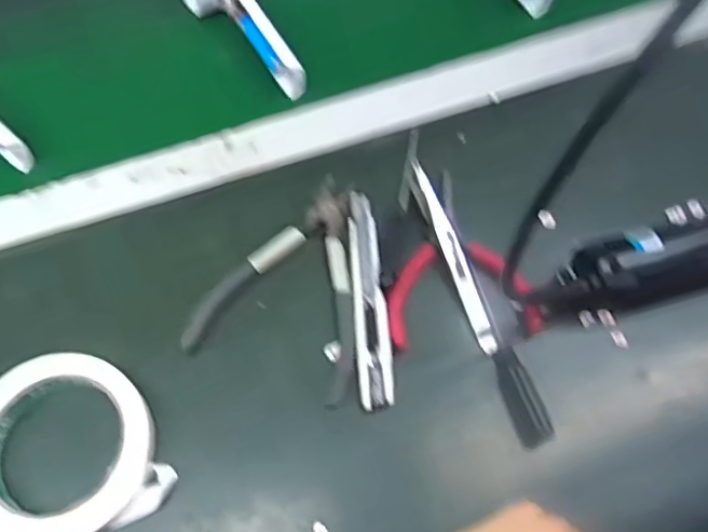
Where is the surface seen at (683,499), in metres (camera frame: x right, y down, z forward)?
(0.187, 0.134, 0.362)

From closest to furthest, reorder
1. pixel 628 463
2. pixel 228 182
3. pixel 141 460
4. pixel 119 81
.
pixel 141 460 → pixel 628 463 → pixel 228 182 → pixel 119 81

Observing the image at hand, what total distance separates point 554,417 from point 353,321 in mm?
131

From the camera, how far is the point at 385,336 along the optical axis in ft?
1.235

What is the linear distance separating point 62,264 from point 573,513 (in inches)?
13.81

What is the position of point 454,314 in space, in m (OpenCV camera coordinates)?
(0.061, 0.031, 0.385)

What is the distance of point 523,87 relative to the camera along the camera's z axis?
1.492 ft

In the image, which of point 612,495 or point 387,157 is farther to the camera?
point 387,157

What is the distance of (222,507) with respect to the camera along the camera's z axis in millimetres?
338

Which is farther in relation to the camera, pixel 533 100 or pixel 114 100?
pixel 114 100

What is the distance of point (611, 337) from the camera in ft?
1.273

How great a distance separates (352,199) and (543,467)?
8.03 inches

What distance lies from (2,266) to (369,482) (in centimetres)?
27.0

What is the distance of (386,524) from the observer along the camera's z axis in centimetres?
33.8

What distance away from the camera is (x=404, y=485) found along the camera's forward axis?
0.347m

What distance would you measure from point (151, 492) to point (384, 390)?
0.466 feet

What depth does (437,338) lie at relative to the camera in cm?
37.9

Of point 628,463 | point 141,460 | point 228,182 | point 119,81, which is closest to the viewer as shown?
point 141,460

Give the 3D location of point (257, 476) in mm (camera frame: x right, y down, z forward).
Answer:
(-56, 121, 347)

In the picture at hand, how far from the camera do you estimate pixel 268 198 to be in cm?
42.7

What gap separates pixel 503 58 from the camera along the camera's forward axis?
45.7cm

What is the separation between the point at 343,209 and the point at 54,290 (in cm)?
19.6

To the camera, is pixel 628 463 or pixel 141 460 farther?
pixel 628 463
